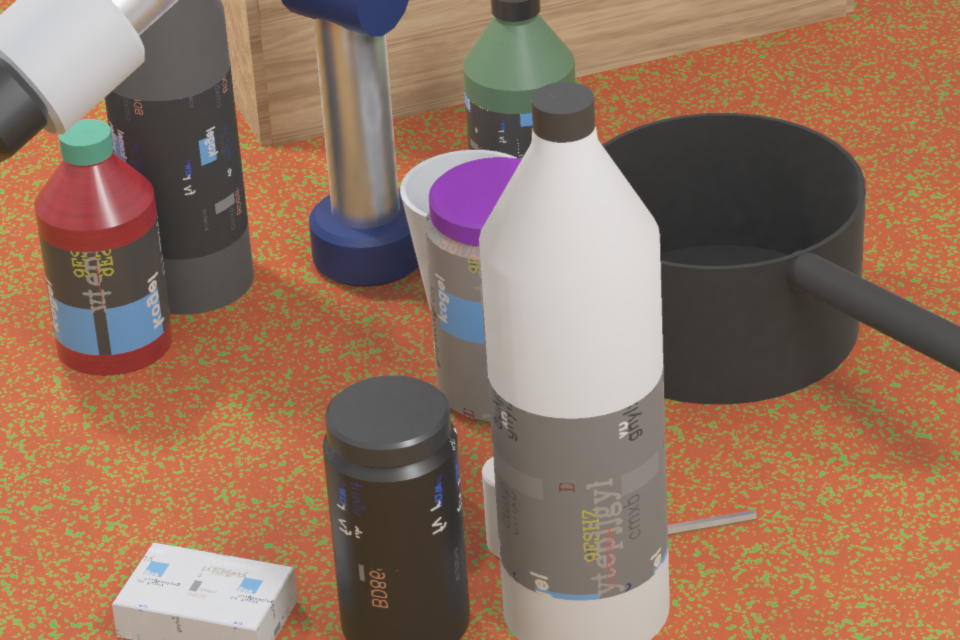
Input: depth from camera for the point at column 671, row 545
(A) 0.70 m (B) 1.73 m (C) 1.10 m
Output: (B)
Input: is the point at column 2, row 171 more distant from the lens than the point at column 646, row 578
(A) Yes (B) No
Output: (A)
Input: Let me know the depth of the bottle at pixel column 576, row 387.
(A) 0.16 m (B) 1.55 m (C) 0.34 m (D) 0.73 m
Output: (B)
